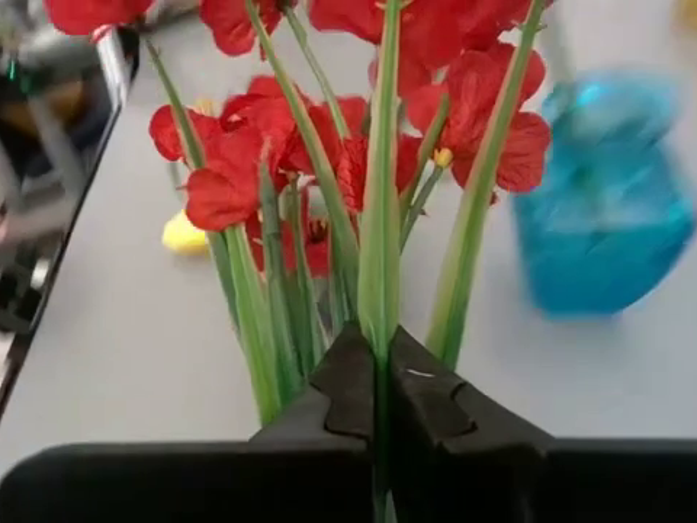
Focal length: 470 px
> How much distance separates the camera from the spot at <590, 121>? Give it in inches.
7.6
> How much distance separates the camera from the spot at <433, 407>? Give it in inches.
2.7
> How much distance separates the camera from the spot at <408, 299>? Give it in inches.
12.4
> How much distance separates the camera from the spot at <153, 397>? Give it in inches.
12.9
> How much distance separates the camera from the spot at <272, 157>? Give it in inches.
4.9
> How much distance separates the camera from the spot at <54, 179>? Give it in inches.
48.8
